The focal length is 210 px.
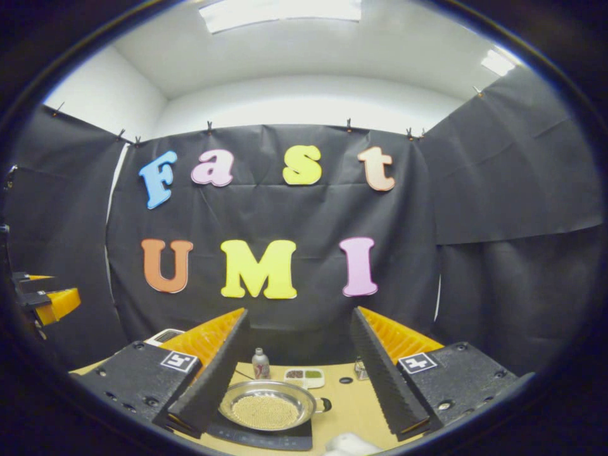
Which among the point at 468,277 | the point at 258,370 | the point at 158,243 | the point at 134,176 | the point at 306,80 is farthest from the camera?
the point at 306,80

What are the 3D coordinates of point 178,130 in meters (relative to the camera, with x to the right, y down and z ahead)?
(-0.986, -0.894, 1.213)

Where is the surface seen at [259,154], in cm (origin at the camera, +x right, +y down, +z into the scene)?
(-25.5, -49.1, 110.5)

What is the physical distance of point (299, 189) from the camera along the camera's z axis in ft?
3.45

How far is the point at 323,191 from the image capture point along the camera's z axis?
1051 mm

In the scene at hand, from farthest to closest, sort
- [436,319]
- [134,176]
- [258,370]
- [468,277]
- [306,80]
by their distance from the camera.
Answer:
[306,80] > [134,176] > [436,319] > [468,277] > [258,370]

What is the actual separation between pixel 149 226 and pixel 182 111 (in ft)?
4.08

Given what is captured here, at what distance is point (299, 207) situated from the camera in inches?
40.40

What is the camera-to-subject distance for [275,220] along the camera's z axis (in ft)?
3.32

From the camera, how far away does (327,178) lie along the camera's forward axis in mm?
1073

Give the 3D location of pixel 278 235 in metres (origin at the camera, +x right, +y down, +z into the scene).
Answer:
(-0.122, 0.040, 0.994)

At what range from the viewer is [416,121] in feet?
4.01

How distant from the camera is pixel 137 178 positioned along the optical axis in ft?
3.33

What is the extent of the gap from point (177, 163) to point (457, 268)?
1.72 metres

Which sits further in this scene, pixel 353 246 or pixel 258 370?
pixel 353 246

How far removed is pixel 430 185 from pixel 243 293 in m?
1.21

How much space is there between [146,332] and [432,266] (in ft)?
5.56

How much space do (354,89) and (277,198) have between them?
1382 millimetres

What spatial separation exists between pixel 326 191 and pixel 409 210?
1.520 feet

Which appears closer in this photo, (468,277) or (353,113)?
(468,277)

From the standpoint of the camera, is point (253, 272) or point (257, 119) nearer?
point (253, 272)

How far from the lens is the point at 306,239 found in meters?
0.98

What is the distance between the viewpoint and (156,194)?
39.17 inches
